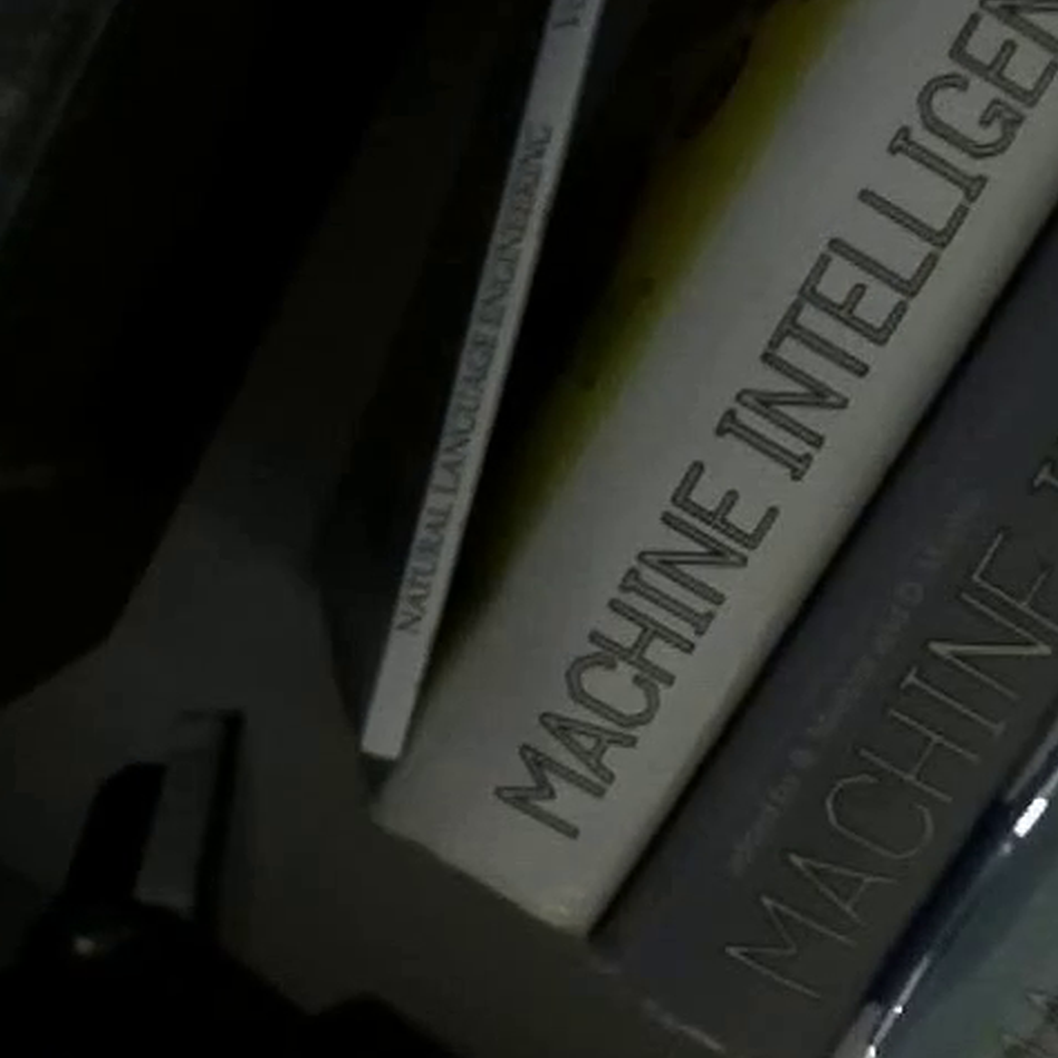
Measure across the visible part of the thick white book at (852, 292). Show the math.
Real span ≈ 5.4 cm
Opposite edges: (669, 178), (955, 357)
Apparent span = sqrt((955 - 669)^2 + (357 - 178)^2) = 337 px
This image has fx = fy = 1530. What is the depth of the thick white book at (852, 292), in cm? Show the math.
Distance from the camera = focal length * real span / apparent span = 1530 * 5.4 / 337 = 24.5 cm
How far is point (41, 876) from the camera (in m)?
0.402
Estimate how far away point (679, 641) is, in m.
0.231
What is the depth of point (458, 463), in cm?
20.8
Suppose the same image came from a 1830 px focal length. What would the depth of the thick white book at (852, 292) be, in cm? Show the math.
Distance from the camera = focal length * real span / apparent span = 1830 * 5.4 / 337 = 29.3 cm
